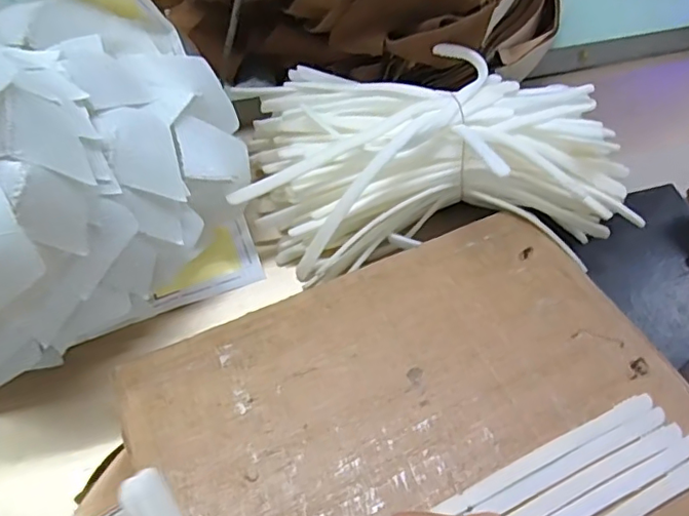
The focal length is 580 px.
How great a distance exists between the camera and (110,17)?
0.510 metres

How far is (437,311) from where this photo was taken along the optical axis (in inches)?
18.55

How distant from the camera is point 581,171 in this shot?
0.513 m

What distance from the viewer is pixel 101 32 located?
1.678 feet

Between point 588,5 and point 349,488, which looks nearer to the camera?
point 349,488

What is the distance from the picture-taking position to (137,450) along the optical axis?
0.421 meters

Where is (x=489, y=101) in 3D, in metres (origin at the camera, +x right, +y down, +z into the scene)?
(0.137, -0.146, 0.537)

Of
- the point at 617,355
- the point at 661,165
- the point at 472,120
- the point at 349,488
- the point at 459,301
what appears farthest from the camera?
the point at 661,165

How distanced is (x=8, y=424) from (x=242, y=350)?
203 millimetres

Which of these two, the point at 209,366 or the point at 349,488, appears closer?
the point at 349,488

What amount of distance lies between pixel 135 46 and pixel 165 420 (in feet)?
1.034

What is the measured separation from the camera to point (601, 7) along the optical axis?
2.862ft

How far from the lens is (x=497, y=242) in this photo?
20.22 inches

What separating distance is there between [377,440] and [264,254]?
238mm

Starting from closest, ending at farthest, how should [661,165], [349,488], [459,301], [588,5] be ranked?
1. [349,488]
2. [459,301]
3. [661,165]
4. [588,5]

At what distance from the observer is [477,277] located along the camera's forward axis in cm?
49.1

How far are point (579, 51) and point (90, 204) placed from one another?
0.581m

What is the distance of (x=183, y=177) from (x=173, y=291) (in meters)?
0.118

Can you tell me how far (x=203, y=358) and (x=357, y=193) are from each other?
0.188 m

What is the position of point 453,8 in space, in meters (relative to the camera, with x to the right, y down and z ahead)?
(0.105, -0.237, 0.551)

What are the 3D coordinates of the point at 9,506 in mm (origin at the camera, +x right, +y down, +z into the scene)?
(-250, 187, 460)

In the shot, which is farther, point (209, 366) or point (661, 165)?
point (661, 165)

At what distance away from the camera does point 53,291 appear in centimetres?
44.7
